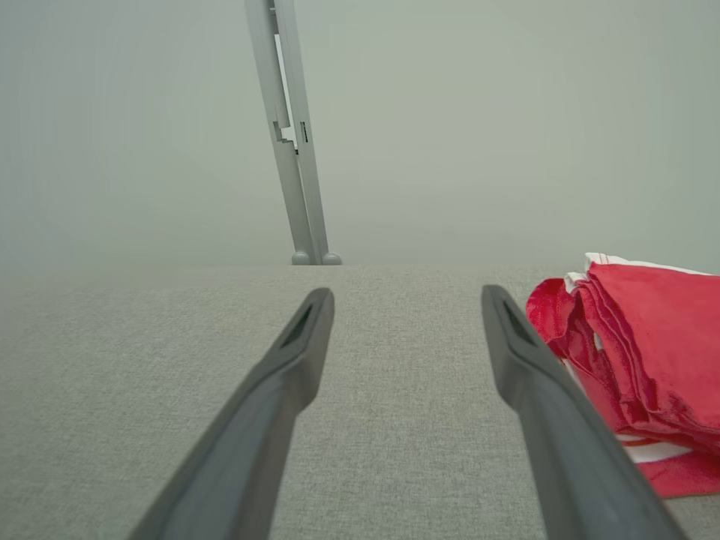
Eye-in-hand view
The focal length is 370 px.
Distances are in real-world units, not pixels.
1. What's the spatial distance between pixel <625, 23> and pixel <700, 146>?
approx. 26.0 cm
2. how far away is pixel <363, 127> from the camera in this shot
approx. 66.6 cm
3. How distant is pixel <324, 154> from pixel <160, 241>?
approx. 43.2 cm
4. I want to know how far pixel <396, 46> is from pixel <32, 379>.
approx. 62.7 cm
5. camera to pixel <700, 146> distance pls
approx. 59.1 cm
6. Looking at this photo, what's the depth of pixel <625, 23>?
approx. 52.8 cm
7. Quick one: depth of pixel <32, 379>?
approx. 32.2 cm
